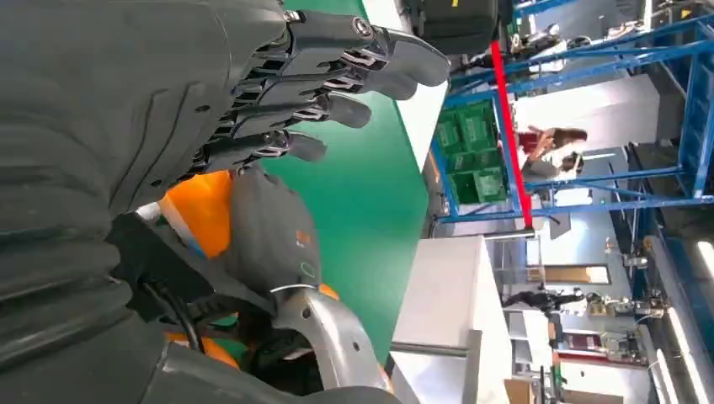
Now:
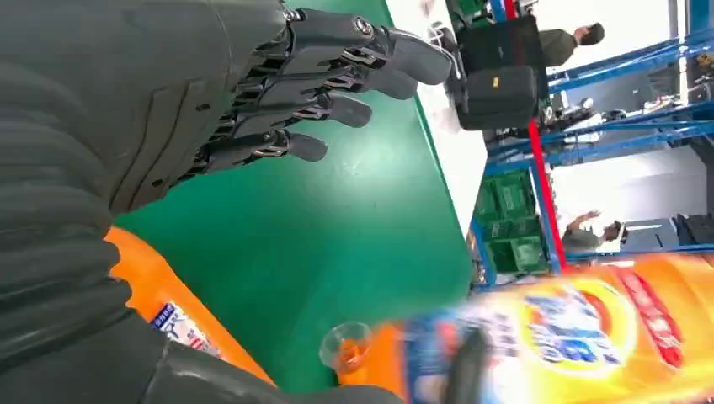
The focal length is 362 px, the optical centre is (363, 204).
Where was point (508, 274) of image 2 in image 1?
[471, 205]
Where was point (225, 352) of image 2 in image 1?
hidden
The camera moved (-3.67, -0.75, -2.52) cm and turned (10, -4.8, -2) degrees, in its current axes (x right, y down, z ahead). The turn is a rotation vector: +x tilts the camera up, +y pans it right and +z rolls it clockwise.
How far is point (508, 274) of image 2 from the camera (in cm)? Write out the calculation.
Match in image 1: (471, 205)
Lens distortion: small
Without the rotation = (471, 205) rotated by (-10, 4.8, 2) degrees = (506, 274)
Parallax in x = 506 − 508 = -2 px, too small to triangulate
Depth by eye ≈ 273.4 cm
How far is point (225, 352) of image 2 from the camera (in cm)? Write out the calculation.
Match in image 1: hidden, so can't triangulate
Depth by eye ≈ 23.3 cm
